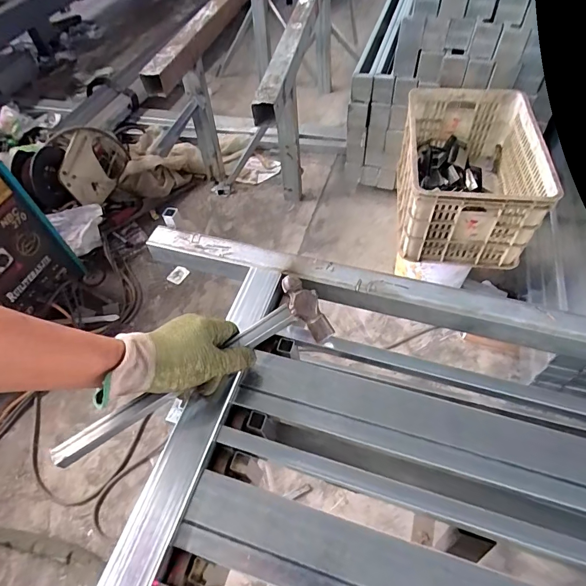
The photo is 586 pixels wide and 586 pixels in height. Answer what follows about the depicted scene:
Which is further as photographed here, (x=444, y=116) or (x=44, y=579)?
(x=444, y=116)

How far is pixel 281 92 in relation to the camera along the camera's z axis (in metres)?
1.372

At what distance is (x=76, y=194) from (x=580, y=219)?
1991 millimetres

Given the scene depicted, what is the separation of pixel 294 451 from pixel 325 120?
262.2cm

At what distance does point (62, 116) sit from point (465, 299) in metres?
2.665

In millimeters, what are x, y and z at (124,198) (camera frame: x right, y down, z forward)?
(-815, -459, 1934)

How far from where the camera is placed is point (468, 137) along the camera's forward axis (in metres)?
1.396

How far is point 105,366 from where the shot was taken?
39.7 centimetres

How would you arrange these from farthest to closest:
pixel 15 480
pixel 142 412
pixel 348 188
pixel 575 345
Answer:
pixel 348 188
pixel 15 480
pixel 575 345
pixel 142 412

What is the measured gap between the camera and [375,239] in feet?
5.982

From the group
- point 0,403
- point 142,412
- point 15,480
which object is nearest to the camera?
point 142,412

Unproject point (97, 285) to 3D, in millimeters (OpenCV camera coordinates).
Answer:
(-819, -33, 1674)

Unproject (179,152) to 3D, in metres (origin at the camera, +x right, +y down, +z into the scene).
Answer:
(-0.593, -0.736, 2.091)

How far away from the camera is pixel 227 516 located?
0.433 metres

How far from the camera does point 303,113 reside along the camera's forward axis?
2.669 m

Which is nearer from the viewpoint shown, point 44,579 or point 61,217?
point 44,579

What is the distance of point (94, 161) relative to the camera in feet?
6.176

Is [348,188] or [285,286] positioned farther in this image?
[348,188]

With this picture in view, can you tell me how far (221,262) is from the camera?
2.112 feet

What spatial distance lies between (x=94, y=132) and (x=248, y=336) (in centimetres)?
179.4

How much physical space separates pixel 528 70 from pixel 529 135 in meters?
0.337

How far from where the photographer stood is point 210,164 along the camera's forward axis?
204.2 cm

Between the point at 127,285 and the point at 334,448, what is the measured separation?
139.5cm
